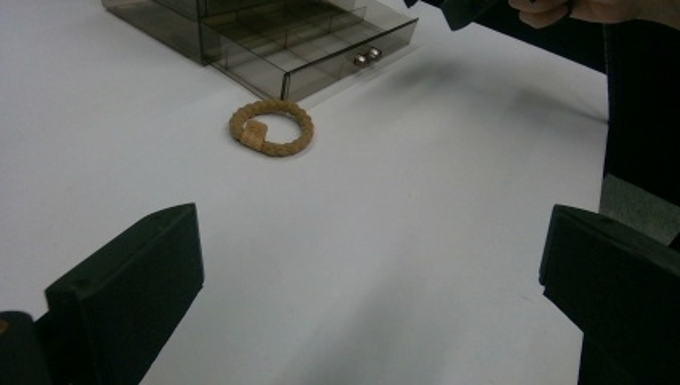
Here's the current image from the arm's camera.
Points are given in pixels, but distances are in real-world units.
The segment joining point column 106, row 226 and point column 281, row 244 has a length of 3.4 inches.
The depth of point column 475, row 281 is 7.7 inches.
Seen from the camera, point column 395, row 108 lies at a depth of 12.0 inches.
